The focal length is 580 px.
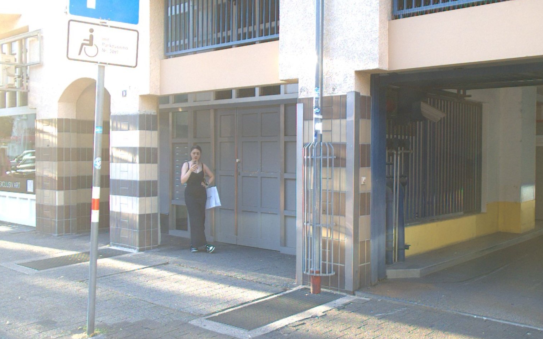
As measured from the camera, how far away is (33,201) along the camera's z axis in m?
11.8

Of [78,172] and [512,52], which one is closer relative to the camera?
[512,52]

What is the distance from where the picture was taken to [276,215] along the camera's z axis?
29.1ft

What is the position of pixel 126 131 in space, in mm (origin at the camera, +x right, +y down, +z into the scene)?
(-2247, -570, 9072)

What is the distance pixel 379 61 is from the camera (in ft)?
19.3

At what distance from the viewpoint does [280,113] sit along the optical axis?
877cm

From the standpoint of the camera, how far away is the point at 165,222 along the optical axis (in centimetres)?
1087

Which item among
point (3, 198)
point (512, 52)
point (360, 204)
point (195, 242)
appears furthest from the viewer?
point (3, 198)

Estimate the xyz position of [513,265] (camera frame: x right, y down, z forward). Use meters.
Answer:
(3.19, 1.21, 7.42)

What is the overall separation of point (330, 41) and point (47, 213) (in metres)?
6.84

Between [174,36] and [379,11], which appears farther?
[174,36]

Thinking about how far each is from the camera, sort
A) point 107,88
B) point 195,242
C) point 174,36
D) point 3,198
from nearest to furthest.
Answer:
point 195,242 → point 107,88 → point 174,36 → point 3,198

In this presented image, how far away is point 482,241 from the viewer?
8727 millimetres

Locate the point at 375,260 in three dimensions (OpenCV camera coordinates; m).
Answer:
(1.15, 0.97, 6.37)

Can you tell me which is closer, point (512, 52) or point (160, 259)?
point (512, 52)

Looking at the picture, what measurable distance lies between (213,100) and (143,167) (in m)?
1.70

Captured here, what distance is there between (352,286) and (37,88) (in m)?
7.62

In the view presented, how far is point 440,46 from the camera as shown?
220 inches

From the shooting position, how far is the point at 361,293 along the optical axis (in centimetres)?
608

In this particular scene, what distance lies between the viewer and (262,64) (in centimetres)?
728

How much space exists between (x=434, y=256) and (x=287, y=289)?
2.15 metres

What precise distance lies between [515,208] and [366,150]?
470cm

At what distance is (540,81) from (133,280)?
17.1ft
